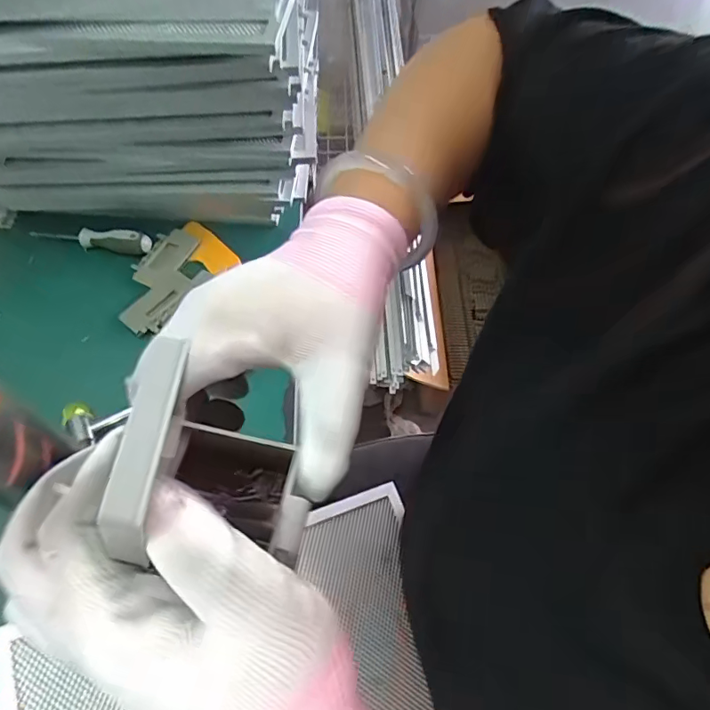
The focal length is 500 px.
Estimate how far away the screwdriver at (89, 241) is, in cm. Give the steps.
Opposite edges: (31, 232), (152, 247)
Actual span parallel to the image plane ≈ 14.8 cm
Apparent span = √((152 − 31)² + (247 − 232)²) = 122 px
Distance = focal length × actual span ÷ apparent span = 500 × 14.8 ÷ 122 = 60.7 cm
